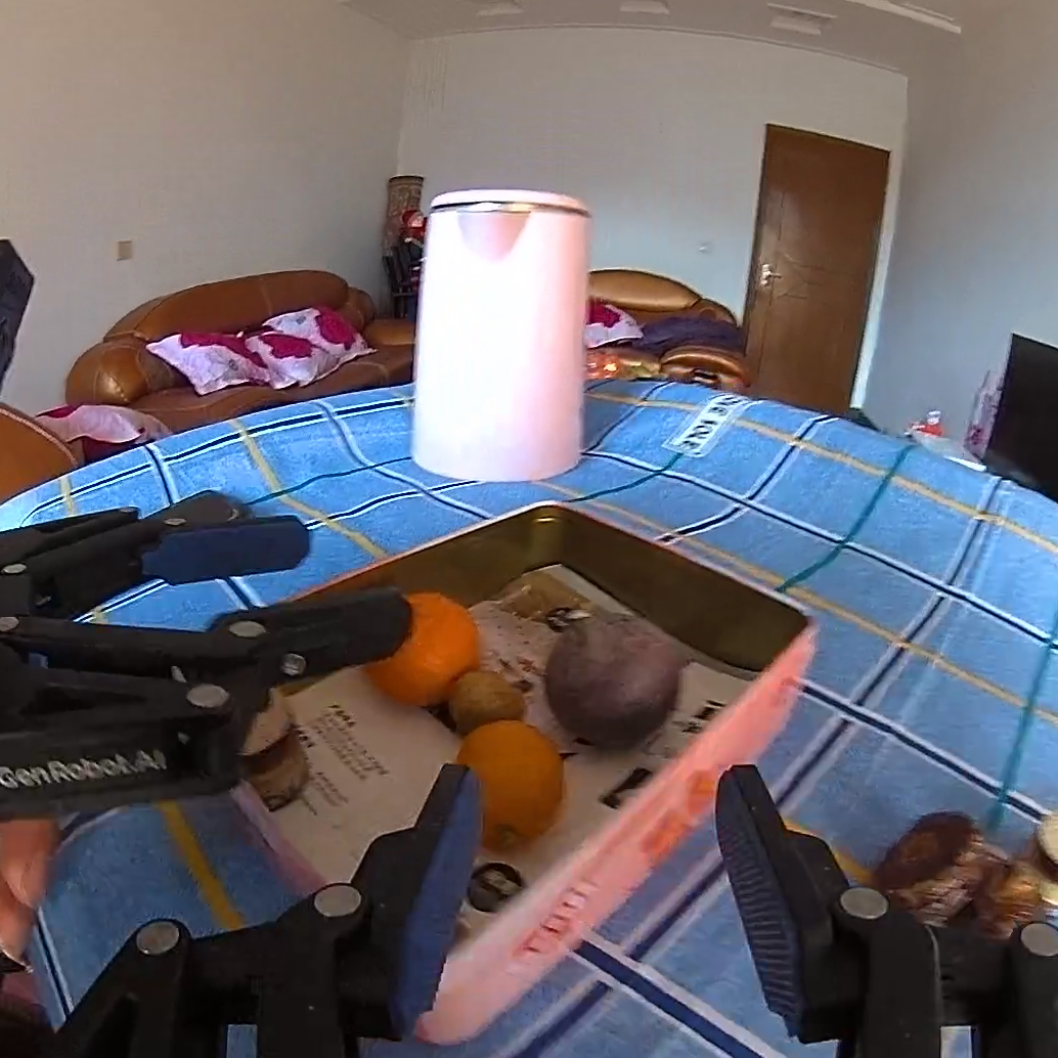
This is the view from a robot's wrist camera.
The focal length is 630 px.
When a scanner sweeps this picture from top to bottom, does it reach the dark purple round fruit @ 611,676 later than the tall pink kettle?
yes

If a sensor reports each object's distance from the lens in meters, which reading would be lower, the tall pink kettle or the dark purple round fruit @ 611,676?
the dark purple round fruit

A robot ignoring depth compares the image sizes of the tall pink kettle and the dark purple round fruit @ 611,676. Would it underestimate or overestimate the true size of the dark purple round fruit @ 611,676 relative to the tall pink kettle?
overestimate

